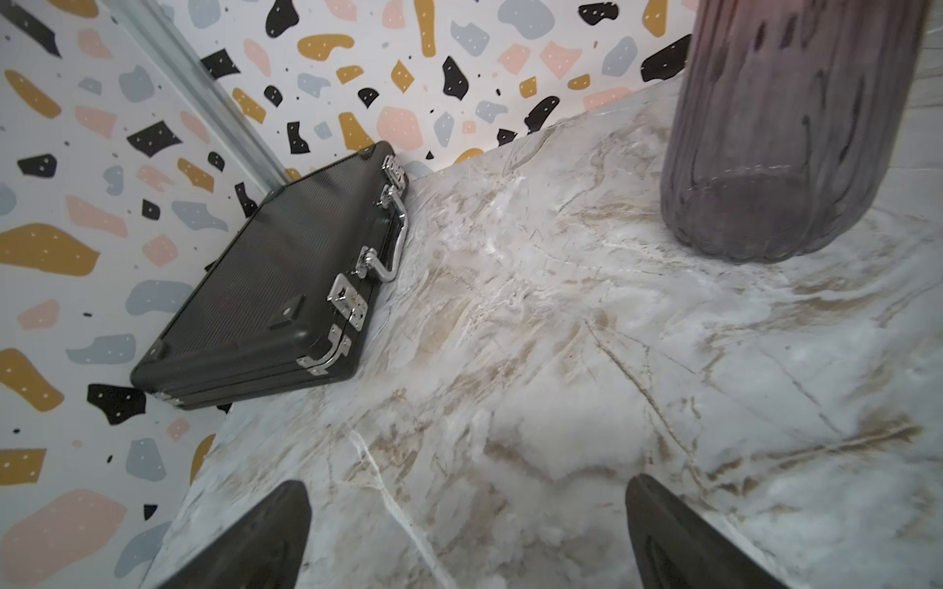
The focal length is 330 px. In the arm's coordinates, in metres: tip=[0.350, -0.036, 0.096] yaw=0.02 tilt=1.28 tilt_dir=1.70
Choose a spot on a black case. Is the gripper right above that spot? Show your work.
Black case: pixel (266, 332)
Where the gripper would land: (533, 557)
Offset right in the picture ≈ -0.164 m
Offset up in the picture ≈ 0.129 m
Picture right, in the arm's axes = (cos(yaw), sin(yaw)) = (cos(0.02), sin(0.02)) = (1.000, 0.020)
Picture up, in the arm's axes = (-sin(yaw), cos(yaw)) = (-0.020, 1.000)
Move = offset right × picture right + offset up × picture up = -0.164 × (1.000, 0.020) + 0.129 × (-0.020, 1.000) = (-0.167, 0.126) m
New position = tip + move = (0.350, -0.036) + (-0.167, 0.126) = (0.183, 0.090) m
Length of the move = √((-0.167)² + 0.126²) = 0.209 m
Lined up (within 0.02 m)? 0.209 ≥ 0.02, so no
